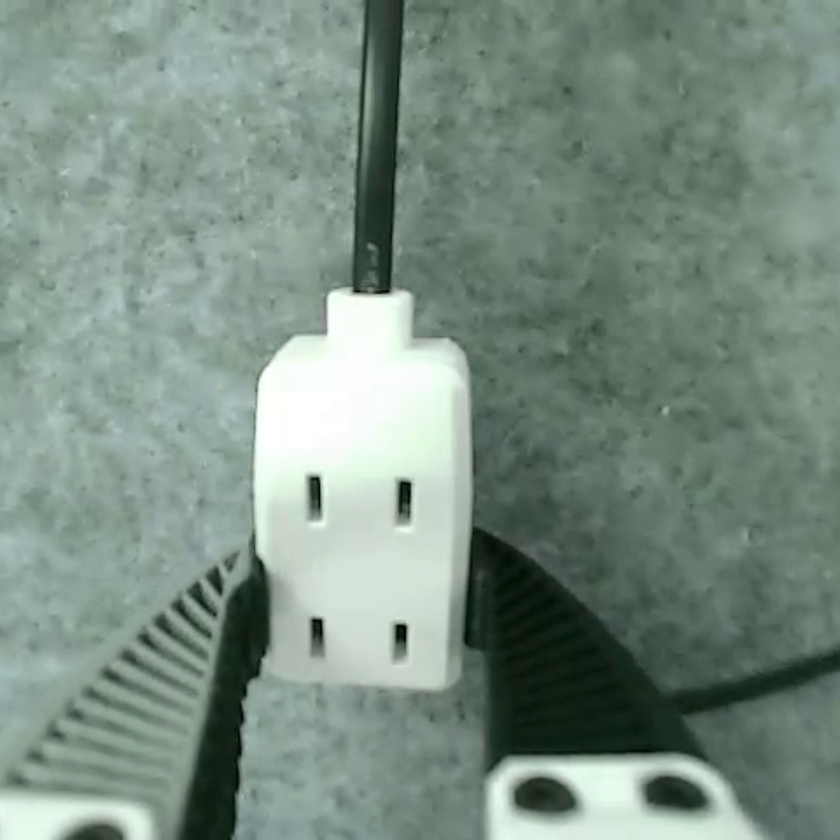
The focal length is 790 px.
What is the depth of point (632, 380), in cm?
14.5
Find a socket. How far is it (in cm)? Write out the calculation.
Position in the image: (363, 508)
Edges: (356, 684), (368, 294)
Size in the image = sqrt((368 - 356)**2 + (684 - 294)**2) = 390 px
Actual size ~ 5.6 cm
Distance = focal length * actual size / size in the image = 790 * 5.6 / 390 = 11.3 cm
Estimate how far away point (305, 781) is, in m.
0.145
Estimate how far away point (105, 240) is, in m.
0.140
